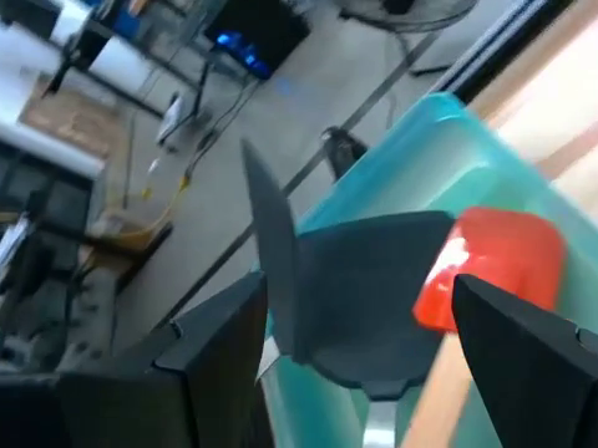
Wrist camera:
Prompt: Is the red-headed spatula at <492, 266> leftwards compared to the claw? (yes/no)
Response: No

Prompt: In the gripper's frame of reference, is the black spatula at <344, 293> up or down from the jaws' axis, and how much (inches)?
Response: It's 3in down.

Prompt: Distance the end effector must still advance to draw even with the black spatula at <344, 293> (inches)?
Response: Approx. 5in.

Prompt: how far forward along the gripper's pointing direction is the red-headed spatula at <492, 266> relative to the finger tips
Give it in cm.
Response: Looks like 10cm.

